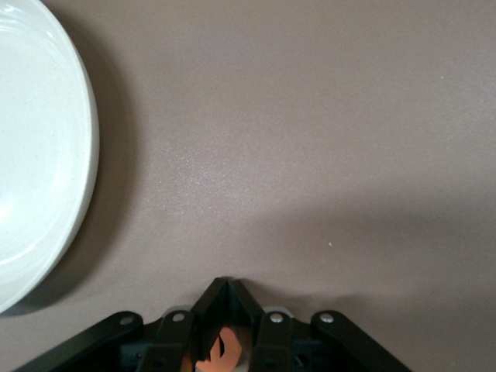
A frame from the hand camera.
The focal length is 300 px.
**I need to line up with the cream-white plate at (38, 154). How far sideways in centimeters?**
11.6 to the left

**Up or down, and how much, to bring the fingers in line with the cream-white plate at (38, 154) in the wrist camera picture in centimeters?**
7.7 up

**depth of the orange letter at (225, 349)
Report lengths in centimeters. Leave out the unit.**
9.1

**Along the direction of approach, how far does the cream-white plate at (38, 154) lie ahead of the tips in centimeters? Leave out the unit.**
2.4

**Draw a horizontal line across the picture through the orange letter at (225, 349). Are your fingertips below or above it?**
above

